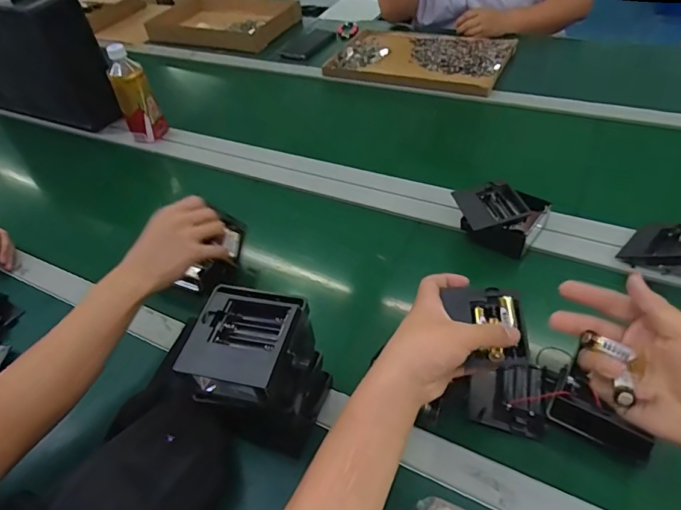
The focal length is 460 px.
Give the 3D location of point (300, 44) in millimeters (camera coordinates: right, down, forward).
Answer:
(-109, -577, 1269)

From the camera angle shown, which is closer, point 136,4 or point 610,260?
point 610,260

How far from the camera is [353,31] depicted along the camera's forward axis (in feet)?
4.208

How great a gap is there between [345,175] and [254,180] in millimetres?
212

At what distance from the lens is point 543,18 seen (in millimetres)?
1134

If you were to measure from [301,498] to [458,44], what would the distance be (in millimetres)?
1081

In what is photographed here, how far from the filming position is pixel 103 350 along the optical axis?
1.615ft

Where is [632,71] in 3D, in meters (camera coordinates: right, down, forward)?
(0.764, -0.480, 1.229)

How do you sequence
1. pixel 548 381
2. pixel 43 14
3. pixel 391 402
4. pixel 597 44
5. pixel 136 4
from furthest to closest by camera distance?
pixel 136 4, pixel 597 44, pixel 43 14, pixel 548 381, pixel 391 402

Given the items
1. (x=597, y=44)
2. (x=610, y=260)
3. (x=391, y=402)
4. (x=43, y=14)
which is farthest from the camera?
(x=597, y=44)

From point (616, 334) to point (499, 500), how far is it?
183mm

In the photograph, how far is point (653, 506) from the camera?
0.419 m

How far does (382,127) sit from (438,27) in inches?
12.43

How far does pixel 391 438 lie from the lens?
0.373 metres

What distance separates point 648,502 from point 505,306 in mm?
208

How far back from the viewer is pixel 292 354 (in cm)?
39.1

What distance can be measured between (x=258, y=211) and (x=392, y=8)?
2.312 ft

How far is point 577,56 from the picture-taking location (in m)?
1.275

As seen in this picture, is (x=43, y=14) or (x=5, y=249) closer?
(x=5, y=249)

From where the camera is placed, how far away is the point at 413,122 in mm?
1251

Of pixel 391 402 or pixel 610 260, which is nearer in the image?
pixel 391 402

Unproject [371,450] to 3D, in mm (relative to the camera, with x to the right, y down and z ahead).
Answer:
(24, 153, 365)

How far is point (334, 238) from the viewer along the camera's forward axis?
1.042 meters
